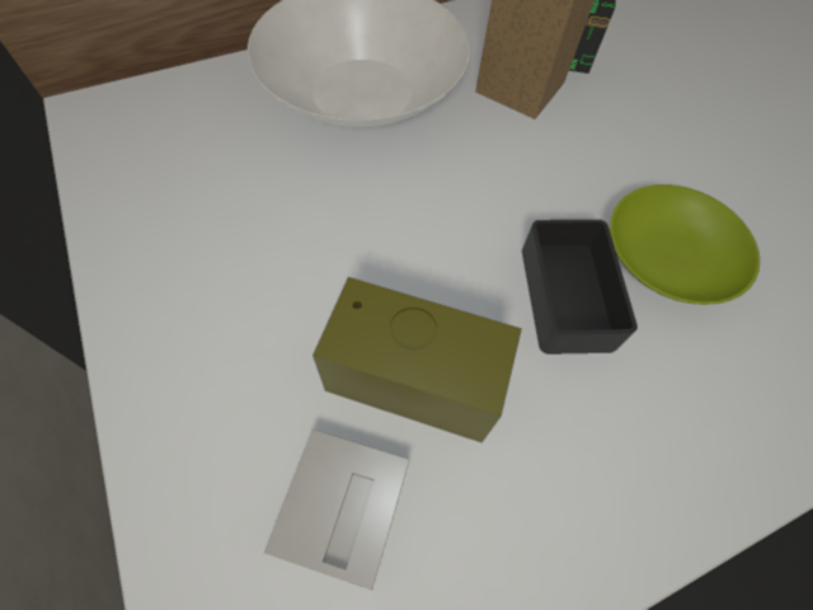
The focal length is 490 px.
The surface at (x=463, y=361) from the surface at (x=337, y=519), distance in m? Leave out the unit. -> 0.14
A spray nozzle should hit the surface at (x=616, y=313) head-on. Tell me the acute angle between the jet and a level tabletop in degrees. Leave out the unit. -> 0
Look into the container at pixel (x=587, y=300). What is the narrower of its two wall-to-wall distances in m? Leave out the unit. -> 0.06
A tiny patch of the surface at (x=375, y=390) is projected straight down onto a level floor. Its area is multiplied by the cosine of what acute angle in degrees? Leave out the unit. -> 90
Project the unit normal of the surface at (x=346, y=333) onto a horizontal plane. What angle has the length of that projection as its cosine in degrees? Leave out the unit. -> 90
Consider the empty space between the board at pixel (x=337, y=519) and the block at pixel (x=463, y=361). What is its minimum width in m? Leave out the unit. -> 0.03
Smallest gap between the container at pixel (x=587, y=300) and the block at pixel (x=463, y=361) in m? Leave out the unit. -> 0.04
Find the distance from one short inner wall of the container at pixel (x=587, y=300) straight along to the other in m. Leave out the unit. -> 0.11
